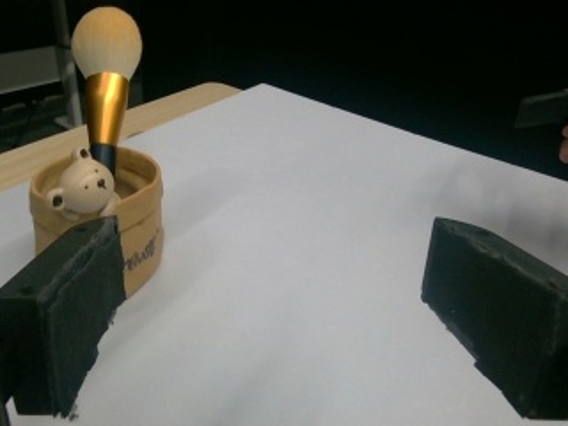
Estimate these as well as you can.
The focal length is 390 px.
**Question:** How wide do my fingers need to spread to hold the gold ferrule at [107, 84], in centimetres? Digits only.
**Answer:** 2.3

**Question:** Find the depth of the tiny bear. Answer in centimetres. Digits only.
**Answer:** 18.8

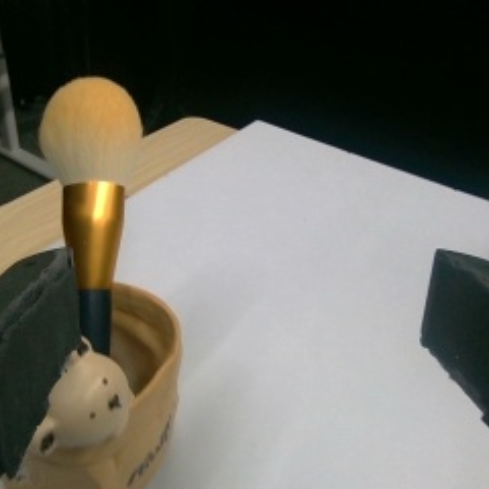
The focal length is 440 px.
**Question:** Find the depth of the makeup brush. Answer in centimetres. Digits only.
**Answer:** 18.6

